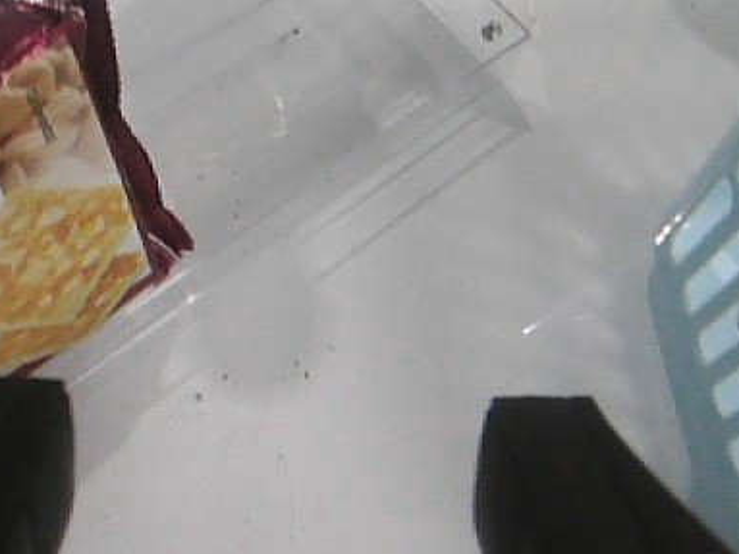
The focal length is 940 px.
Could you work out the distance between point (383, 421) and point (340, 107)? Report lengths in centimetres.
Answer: 13.7
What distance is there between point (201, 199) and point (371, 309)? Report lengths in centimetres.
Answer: 8.1
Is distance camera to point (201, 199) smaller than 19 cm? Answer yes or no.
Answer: no
